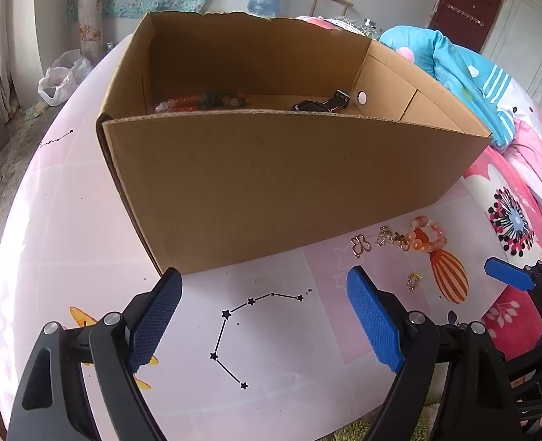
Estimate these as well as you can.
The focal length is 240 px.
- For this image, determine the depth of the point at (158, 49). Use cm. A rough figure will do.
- About 18 cm from the camera.
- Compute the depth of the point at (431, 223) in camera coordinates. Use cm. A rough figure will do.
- That's 21 cm.
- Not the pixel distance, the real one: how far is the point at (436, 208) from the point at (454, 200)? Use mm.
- Estimated: 56 mm.
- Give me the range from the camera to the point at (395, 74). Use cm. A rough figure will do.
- Around 24 cm.
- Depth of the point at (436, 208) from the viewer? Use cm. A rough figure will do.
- Estimated at 23 cm.
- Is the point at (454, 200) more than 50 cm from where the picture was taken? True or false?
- False.
